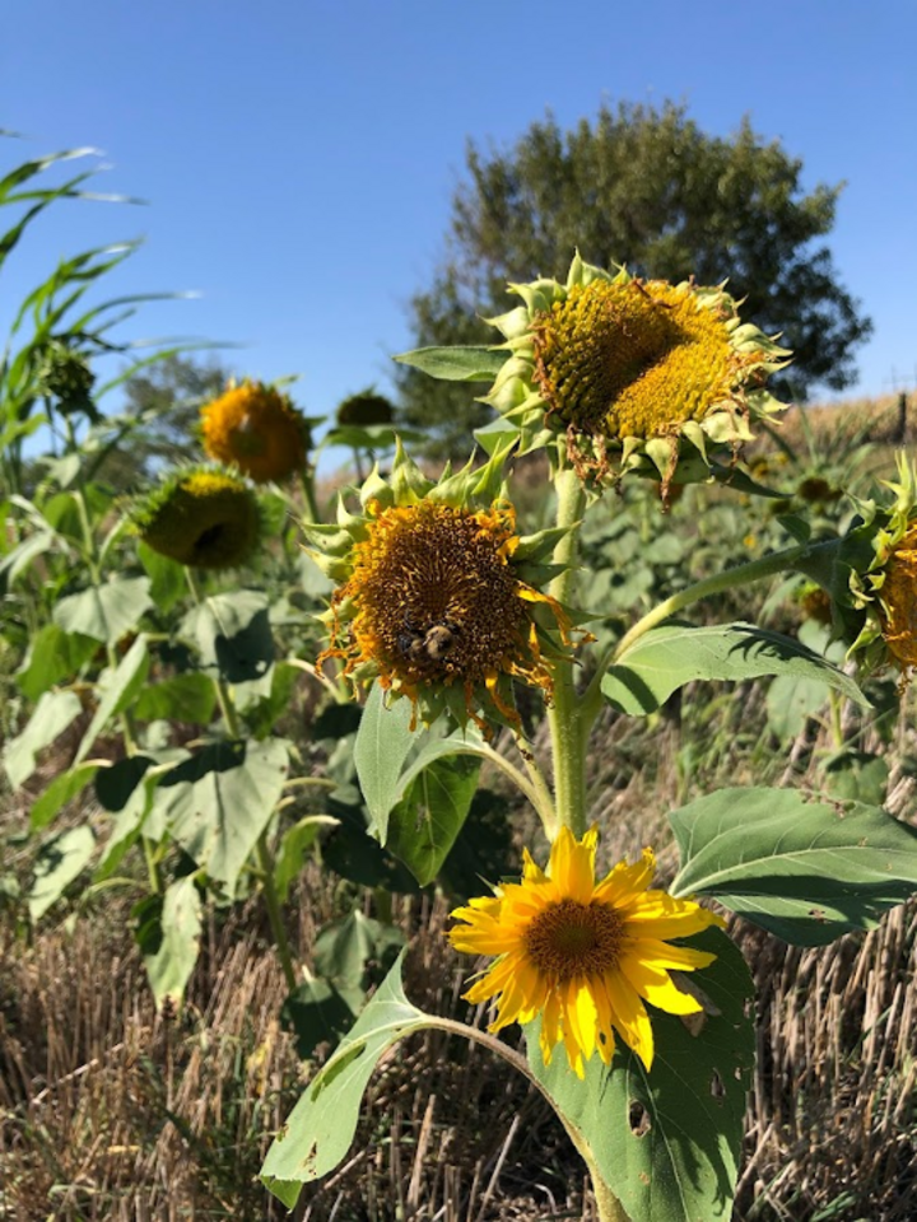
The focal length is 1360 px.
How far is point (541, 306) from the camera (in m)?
0.65
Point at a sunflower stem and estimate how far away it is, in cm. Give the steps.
Location: (566, 671)
Opposite edges: (566, 470), (573, 834)
Size in pixels = sqrt((573 - 566)^2 + (834 - 470)^2) = 364 px
True size ≈ 17.5 cm
Distance from the camera = focal length * true size / size in pixels = 1360 * 17.5 / 364 = 65.4 cm
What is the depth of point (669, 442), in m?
0.60
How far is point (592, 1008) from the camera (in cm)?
59.1
